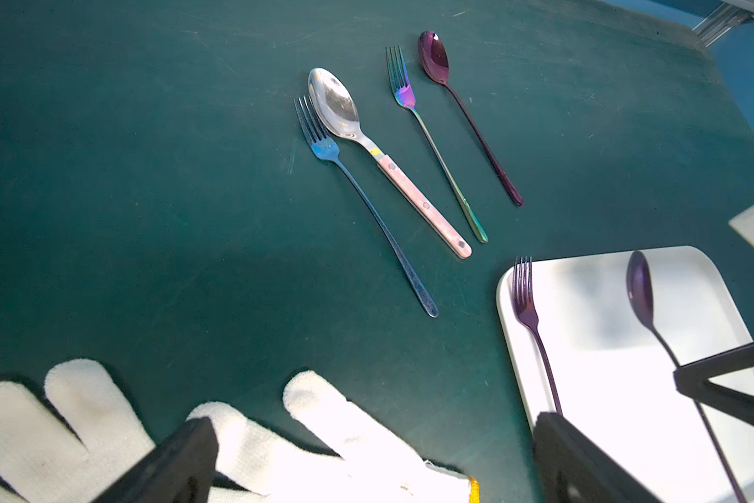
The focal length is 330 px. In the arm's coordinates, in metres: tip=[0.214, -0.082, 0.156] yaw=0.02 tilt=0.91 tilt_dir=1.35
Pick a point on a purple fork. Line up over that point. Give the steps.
Purple fork: pixel (524, 300)
Spot straight below the gripper: (312, 395)
Error right in the image ≈ 0.179 m
Error up in the image ≈ 0.067 m
Image right, in the arm's axes = (cos(yaw), sin(yaw)) = (cos(0.02), sin(0.02)) = (1.000, 0.020)
Image up, in the arm's axes = (-sin(yaw), cos(yaw)) = (-0.020, 1.000)
Move = error right · image right + error up · image up = 0.179 · (1.000, 0.020) + 0.067 · (-0.020, 1.000) = (0.178, 0.071) m
Target = tip + move = (0.214, -0.082) + (0.178, 0.071) = (0.392, -0.011) m
Length of the move = √(0.178² + 0.071²) = 0.192 m
Already lined up (within 0.02 m)? 0.192 ≥ 0.02, so no
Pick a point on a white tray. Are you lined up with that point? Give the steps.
White tray: pixel (612, 366)
Spot straight below the gripper: (312, 395)
Error right in the image ≈ 0.270 m
Error up in the image ≈ 0.019 m
Image right, in the arm's axes = (cos(yaw), sin(yaw)) = (cos(0.02), sin(0.02)) = (1.000, 0.020)
Image up, in the arm's axes = (-sin(yaw), cos(yaw)) = (-0.020, 1.000)
Move = error right · image right + error up · image up = 0.270 · (1.000, 0.020) + 0.019 · (-0.020, 1.000) = (0.270, 0.024) m
Target = tip + move = (0.214, -0.082) + (0.270, 0.024) = (0.484, -0.058) m
Length of the move = √(0.270² + 0.024²) = 0.271 m
Lined up (within 0.02 m)? 0.271 ≥ 0.02, so no
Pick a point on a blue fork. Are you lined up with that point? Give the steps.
Blue fork: pixel (323, 147)
Spot straight below the gripper: (312, 395)
Error right in the image ≈ -0.004 m
Error up in the image ≈ 0.185 m
Image right, in the arm's axes = (cos(yaw), sin(yaw)) = (cos(0.02), sin(0.02)) = (1.000, 0.020)
Image up, in the arm's axes = (-sin(yaw), cos(yaw)) = (-0.020, 1.000)
Move = error right · image right + error up · image up = -0.004 · (1.000, 0.020) + 0.185 · (-0.020, 1.000) = (-0.008, 0.185) m
Target = tip + move = (0.214, -0.082) + (-0.008, 0.185) = (0.206, 0.103) m
Length of the move = √((-0.008)² + 0.185²) = 0.185 m
Lined up (within 0.02 m)? 0.185 ≥ 0.02, so no
